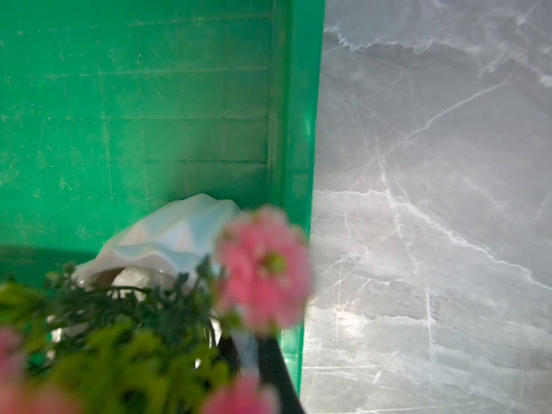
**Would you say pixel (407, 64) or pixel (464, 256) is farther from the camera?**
Pixel (464, 256).

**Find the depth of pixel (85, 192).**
155 millimeters.

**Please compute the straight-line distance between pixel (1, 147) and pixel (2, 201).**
40 millimeters.

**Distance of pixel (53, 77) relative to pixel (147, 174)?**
88 millimeters.

